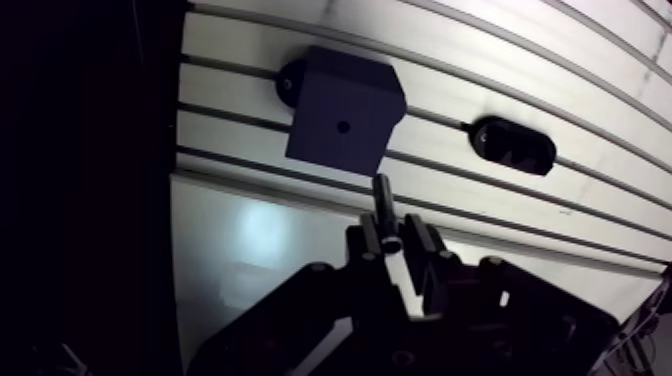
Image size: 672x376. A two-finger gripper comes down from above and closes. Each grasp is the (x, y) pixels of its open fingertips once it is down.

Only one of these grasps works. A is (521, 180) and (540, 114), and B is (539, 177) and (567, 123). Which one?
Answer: A

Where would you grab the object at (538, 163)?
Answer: [[500, 173], [522, 109]]

